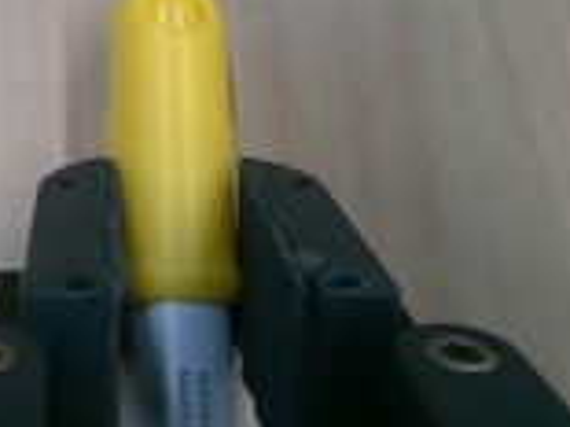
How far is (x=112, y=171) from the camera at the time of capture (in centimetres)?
9.1

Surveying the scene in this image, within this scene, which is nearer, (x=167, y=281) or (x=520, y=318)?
(x=167, y=281)

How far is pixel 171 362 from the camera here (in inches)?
3.43

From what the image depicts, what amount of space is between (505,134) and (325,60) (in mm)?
30

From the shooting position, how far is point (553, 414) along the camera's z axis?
6.9 cm

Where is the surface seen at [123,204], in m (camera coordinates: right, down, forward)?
(-0.019, -0.001, 0.093)

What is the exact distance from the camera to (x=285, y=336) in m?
0.079

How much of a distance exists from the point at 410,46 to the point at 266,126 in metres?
0.028

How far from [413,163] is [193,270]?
5.0 cm

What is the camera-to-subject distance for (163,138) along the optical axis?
93 millimetres

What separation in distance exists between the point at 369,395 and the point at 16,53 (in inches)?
2.83

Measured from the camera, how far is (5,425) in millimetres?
59

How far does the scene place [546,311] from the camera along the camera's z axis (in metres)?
0.127

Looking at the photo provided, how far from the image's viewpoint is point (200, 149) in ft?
0.309

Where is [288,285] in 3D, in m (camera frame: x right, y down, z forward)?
(0.000, 0.007, 0.078)

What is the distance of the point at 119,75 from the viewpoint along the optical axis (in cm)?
9.6

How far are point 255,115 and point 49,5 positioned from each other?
3.6 cm

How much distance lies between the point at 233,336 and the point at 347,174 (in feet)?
0.130

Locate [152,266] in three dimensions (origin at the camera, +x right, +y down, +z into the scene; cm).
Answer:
(-1.5, 0.6, 9.0)

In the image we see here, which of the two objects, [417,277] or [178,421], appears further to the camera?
[417,277]
